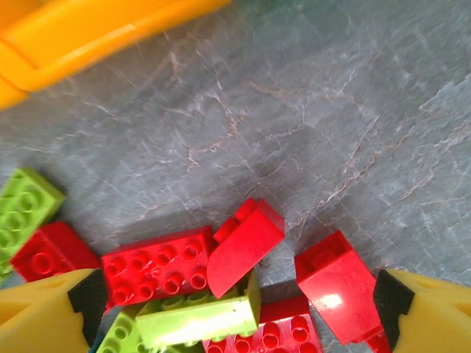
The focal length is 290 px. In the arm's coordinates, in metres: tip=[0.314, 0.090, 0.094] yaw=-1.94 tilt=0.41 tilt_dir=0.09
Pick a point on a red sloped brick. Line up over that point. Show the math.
Red sloped brick: pixel (246, 246)
Going straight down, the gripper lands at: (258, 238)
Offset right in the image ≈ -0.006 m
Offset up in the image ≈ -0.004 m
Image right, in the arm's axes = (cos(yaw), sin(yaw)) = (cos(-1.94), sin(-1.94)) = (-0.361, -0.933)
Image up, in the arm's axes = (-sin(yaw), cos(yaw)) = (0.933, -0.361)
Move = offset right · image right + offset up · image up = -0.006 · (-0.361, -0.933) + (-0.004) · (0.933, -0.361) = (-0.002, 0.007) m
Goal = tip + move = (0.314, 0.090) + (-0.002, 0.007) = (0.312, 0.097) m
Distance to move = √((-0.002)² + 0.007²) = 0.007 m
Lined up to begin with (within 0.02 m)? 0.007 < 0.02, so yes
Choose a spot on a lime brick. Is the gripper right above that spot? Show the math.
Lime brick: pixel (199, 316)
Going straight down, the gripper lands at: (258, 238)
Offset right in the image ≈ -0.031 m
Offset up in the image ≈ -0.043 m
Image right, in the arm's axes = (cos(yaw), sin(yaw)) = (cos(-1.94), sin(-1.94)) = (-0.361, -0.933)
Image up, in the arm's axes = (-sin(yaw), cos(yaw)) = (0.933, -0.361)
Move = offset right · image right + offset up · image up = -0.031 · (-0.361, -0.933) + (-0.043) · (0.933, -0.361) = (-0.029, 0.044) m
Goal = tip + move = (0.314, 0.090) + (-0.029, 0.044) = (0.285, 0.134) m
Distance to move = √((-0.029)² + 0.044²) = 0.053 m
Lined up (within 0.02 m)? 0.053 ≥ 0.02, so no
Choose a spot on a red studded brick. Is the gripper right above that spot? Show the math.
Red studded brick: pixel (154, 268)
Going straight down, the gripper lands at: (258, 238)
Offset right in the image ≈ -0.060 m
Offset up in the image ≈ -0.024 m
Image right, in the arm's axes = (cos(yaw), sin(yaw)) = (cos(-1.94), sin(-1.94)) = (-0.361, -0.933)
Image up, in the arm's axes = (-sin(yaw), cos(yaw)) = (0.933, -0.361)
Move = offset right · image right + offset up · image up = -0.060 · (-0.361, -0.933) + (-0.024) · (0.933, -0.361) = (-0.001, 0.065) m
Goal = tip + move = (0.314, 0.090) + (-0.001, 0.065) = (0.313, 0.155) m
Distance to move = √((-0.001)² + 0.065²) = 0.065 m
Lined up (within 0.02 m)? 0.065 ≥ 0.02, so no
